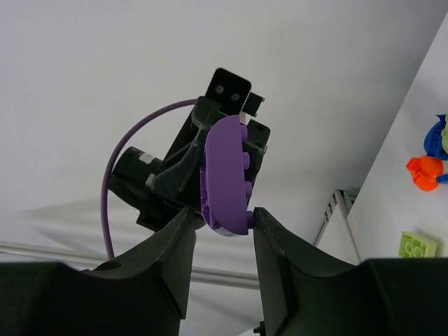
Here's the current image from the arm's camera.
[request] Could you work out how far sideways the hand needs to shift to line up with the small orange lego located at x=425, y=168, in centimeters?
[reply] Probably 23.9 centimeters right.
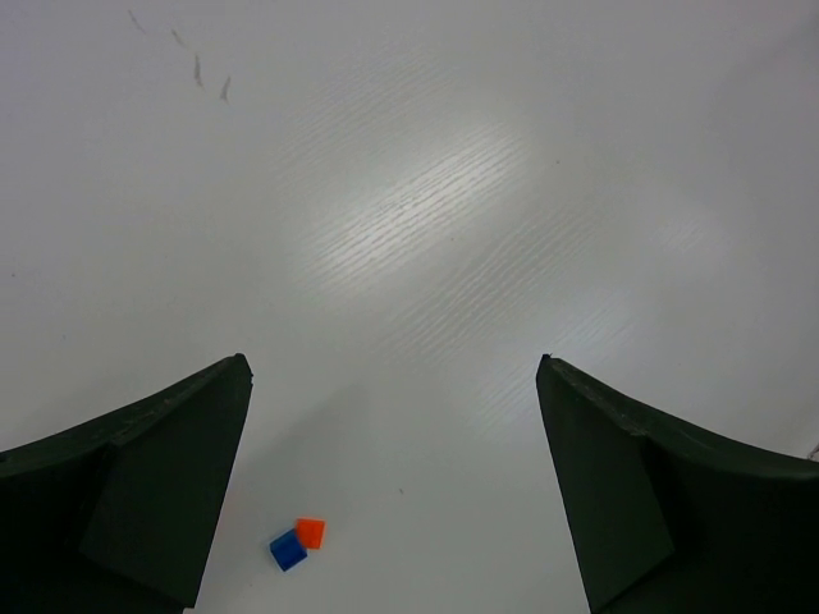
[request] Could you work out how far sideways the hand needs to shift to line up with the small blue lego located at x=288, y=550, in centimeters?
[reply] Probably 6.6 centimeters left.
